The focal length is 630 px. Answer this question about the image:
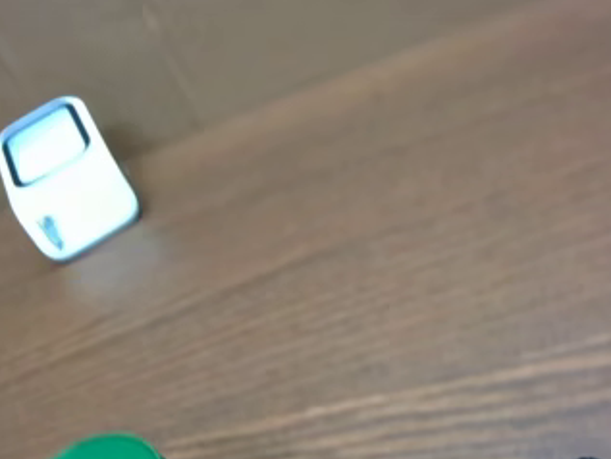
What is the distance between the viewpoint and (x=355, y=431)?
0.887ft

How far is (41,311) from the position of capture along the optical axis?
45.7 centimetres

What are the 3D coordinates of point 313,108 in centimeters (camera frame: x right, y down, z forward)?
(0.5, -10.4, 55.0)

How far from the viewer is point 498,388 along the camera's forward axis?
0.859ft

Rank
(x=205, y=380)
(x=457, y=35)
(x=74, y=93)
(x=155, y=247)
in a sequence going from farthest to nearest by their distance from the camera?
(x=74, y=93) → (x=457, y=35) → (x=155, y=247) → (x=205, y=380)

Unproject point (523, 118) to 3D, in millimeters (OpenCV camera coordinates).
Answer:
(138, -70, 414)

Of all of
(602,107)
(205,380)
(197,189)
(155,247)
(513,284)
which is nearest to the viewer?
(513,284)

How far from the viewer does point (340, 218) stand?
40.3 cm

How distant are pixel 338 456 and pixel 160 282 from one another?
0.677 ft

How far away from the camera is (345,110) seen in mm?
521

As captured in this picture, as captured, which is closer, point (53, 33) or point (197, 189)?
point (197, 189)

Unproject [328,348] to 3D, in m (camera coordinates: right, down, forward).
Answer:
(0.011, 0.060, 0.316)

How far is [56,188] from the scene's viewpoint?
0.481 meters

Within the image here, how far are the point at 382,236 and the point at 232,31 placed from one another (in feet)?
0.935

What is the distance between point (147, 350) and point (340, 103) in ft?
0.904

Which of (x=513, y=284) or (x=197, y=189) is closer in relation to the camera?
(x=513, y=284)

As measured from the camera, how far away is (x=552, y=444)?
0.235 metres

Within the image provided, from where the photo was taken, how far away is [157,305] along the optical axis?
0.404 m

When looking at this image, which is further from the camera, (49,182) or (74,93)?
(74,93)

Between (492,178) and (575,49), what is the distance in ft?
0.494

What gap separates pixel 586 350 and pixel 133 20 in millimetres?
464

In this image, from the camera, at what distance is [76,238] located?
0.496 m

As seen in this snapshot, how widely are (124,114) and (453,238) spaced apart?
387 millimetres
